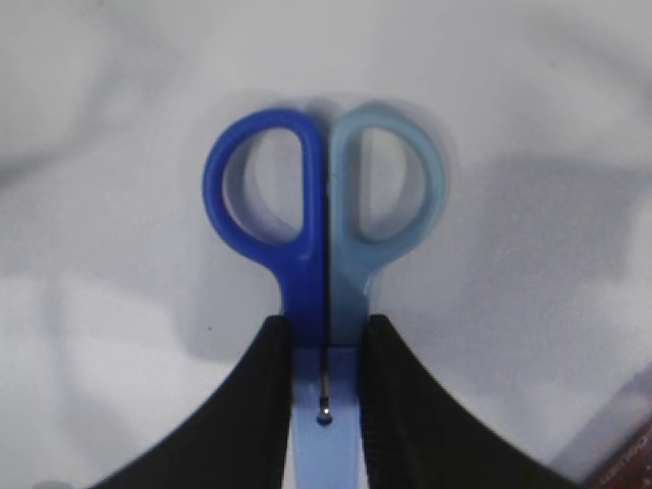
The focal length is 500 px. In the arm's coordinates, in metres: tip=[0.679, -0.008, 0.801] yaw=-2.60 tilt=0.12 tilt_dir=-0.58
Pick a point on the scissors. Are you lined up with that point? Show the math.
Scissors: at (326, 225)
Where the gripper would land: (323, 330)
Gap right in the image ≈ 0.001 m
Gap up in the image ≈ 0.027 m
Image right, in the arm's axes = (cos(yaw), sin(yaw)) = (cos(-2.60), sin(-2.60)) = (-0.857, -0.516)
Image up, in the arm's axes = (-sin(yaw), cos(yaw)) = (0.516, -0.857)
Move = gap right · image right + gap up · image up = 0.001 · (-0.857, -0.516) + 0.027 · (0.516, -0.857) = (0.013, -0.024) m
Goal = tip + move = (0.679, -0.008) + (0.013, -0.024) = (0.692, -0.032) m
Distance to move = √(0.013² + (-0.024)²) = 0.027 m
Lined up (within 0.02 m)? 0.027 ≥ 0.02, so no
